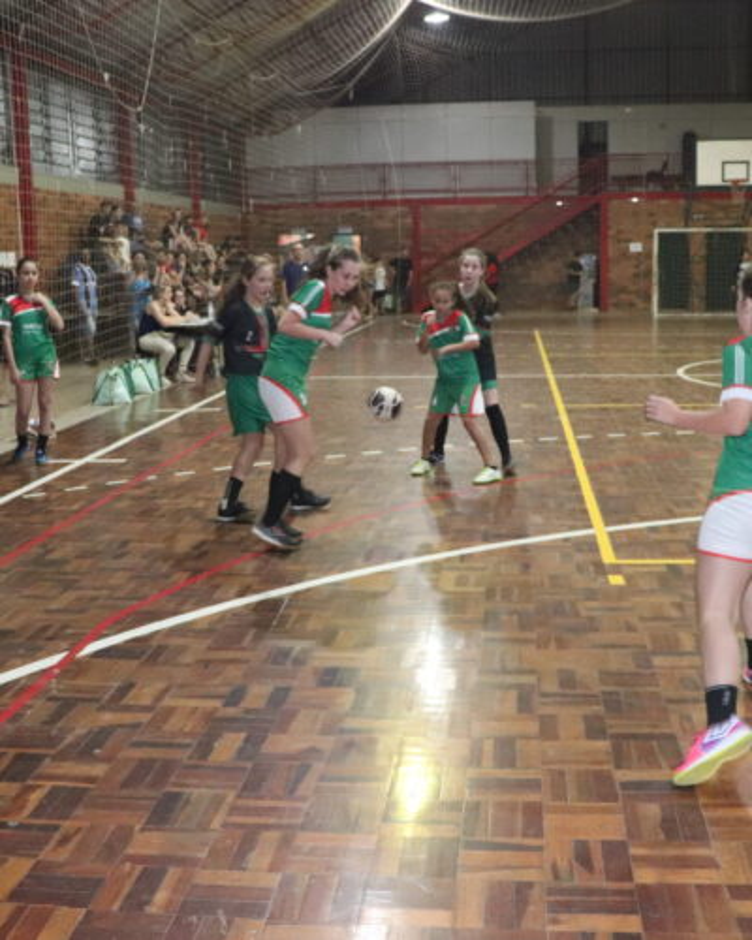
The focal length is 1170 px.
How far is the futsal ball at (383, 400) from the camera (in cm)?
834.4
